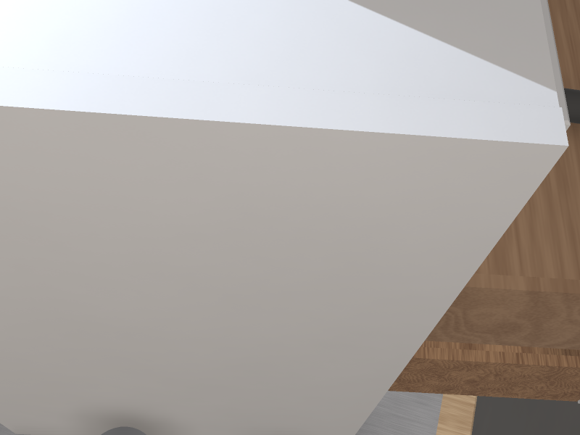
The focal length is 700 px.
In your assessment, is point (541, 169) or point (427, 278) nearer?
point (541, 169)

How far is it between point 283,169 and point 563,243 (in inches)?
12.61

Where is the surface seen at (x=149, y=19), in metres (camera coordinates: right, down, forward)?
(-0.045, -0.064, 0.224)

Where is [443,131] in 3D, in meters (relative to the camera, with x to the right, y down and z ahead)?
(0.046, -0.026, 0.210)

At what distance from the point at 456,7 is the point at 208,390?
33.5cm

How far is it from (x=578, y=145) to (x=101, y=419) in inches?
17.36

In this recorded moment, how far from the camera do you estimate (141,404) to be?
53.3 centimetres

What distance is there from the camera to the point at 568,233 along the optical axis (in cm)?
48.7

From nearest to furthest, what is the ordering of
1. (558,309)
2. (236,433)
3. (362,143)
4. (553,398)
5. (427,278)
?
(362,143) → (427,278) → (558,309) → (553,398) → (236,433)

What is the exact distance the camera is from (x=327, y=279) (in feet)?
1.006

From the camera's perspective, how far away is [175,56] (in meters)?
0.217

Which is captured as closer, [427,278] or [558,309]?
[427,278]

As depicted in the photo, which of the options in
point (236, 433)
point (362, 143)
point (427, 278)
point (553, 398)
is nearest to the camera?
point (362, 143)

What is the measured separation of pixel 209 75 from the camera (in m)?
0.215

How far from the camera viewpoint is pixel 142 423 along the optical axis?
0.592 metres

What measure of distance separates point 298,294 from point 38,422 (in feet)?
1.270

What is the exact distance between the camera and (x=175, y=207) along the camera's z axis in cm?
25.4

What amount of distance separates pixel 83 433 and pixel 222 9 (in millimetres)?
525

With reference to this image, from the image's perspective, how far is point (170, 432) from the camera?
62.3 centimetres

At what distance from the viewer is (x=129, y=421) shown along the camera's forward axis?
1.931 feet

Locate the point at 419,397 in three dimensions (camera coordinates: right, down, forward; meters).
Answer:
(0.130, 0.181, 0.700)

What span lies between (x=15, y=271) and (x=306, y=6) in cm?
17.9

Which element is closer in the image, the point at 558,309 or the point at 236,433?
the point at 558,309
